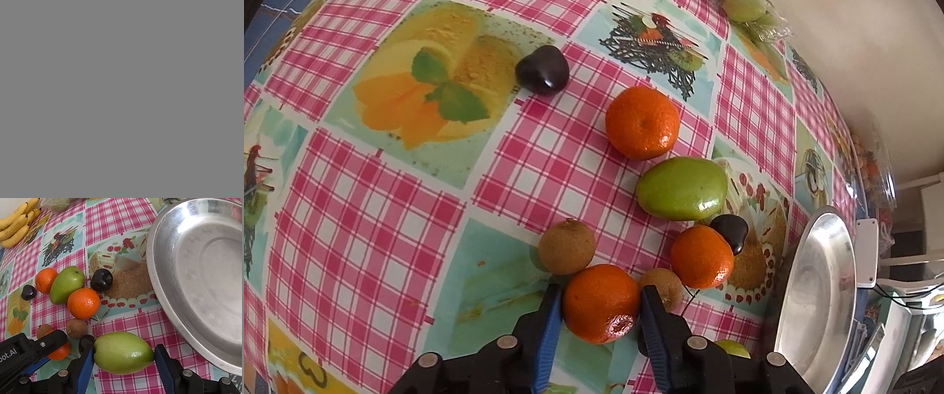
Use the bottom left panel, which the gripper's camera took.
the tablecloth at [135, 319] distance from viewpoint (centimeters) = 14.8
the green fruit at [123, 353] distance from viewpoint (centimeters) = 9.8
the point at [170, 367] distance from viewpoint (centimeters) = 7.3
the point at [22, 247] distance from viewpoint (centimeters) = 31.6
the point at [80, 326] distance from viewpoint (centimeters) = 14.7
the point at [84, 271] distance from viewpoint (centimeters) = 19.4
